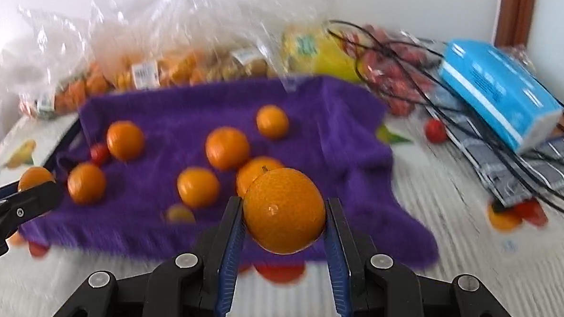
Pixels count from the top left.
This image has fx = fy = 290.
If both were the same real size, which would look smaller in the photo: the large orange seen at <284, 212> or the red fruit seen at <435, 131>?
the red fruit

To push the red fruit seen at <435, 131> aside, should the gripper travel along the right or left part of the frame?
right

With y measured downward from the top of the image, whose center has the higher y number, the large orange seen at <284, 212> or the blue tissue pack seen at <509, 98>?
the large orange

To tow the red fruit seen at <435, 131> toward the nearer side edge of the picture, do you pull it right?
yes

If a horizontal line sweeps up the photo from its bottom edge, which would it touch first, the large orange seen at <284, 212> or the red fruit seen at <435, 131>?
the large orange

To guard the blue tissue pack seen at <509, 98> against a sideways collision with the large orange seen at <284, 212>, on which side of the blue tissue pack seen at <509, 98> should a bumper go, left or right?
left

